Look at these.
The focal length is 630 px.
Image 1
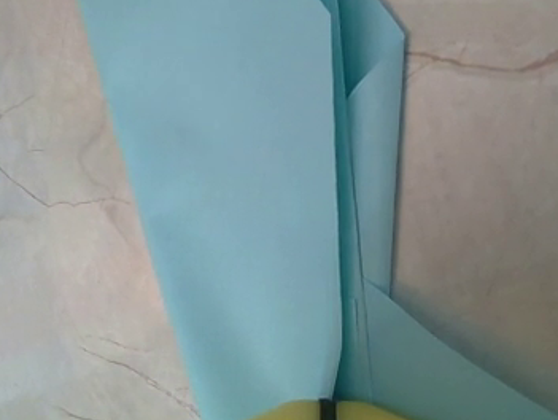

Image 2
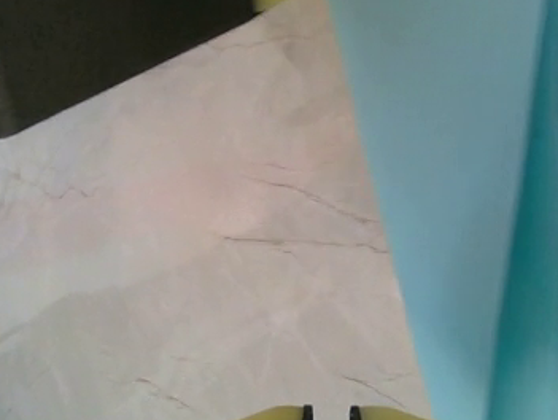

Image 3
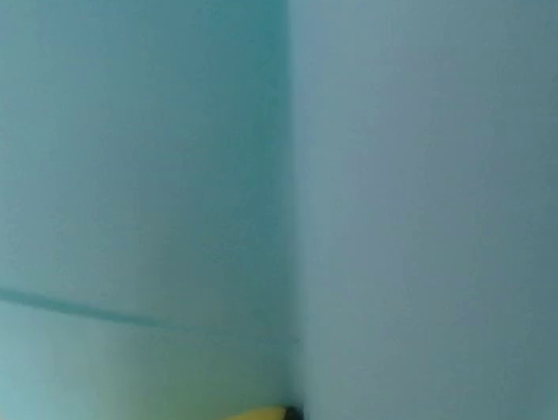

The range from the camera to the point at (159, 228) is 8 cm.
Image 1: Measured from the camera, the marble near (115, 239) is 13 cm away.
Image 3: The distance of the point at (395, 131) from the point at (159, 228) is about 3 cm.
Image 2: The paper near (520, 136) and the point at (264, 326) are 9 cm apart.
